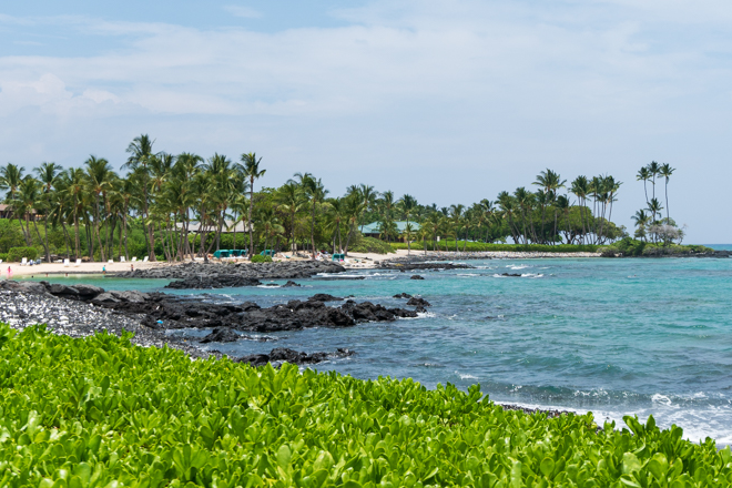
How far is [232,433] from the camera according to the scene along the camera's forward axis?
411cm

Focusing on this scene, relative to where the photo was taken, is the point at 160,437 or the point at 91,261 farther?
the point at 91,261

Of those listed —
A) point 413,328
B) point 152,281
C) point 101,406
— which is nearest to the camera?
point 101,406

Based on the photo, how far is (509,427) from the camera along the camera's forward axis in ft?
14.3

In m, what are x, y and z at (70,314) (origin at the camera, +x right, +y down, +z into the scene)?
(-8.80, 2.12, 21.67)

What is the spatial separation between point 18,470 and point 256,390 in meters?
2.23

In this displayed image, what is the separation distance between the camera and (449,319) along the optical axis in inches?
1103

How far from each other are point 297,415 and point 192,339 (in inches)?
743

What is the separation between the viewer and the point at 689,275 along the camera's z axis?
59583 millimetres

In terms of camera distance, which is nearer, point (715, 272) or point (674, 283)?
point (674, 283)

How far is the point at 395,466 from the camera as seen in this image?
10.8ft

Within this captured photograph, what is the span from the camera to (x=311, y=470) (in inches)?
129

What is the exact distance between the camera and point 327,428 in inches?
157

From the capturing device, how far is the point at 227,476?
3287 millimetres

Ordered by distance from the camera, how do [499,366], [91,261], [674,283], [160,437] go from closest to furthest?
1. [160,437]
2. [499,366]
3. [674,283]
4. [91,261]

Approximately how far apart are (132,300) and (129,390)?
1166 inches

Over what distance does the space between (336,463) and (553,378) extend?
1276 centimetres

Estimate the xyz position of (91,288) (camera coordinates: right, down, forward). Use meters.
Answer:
(-13.58, 2.25, 35.90)

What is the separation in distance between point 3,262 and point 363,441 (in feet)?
267

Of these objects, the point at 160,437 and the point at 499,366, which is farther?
the point at 499,366

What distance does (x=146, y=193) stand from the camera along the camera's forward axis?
82.5 m

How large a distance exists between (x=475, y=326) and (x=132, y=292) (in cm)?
1839

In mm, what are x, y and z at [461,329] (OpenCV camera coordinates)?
(3470, 3098, 24597)
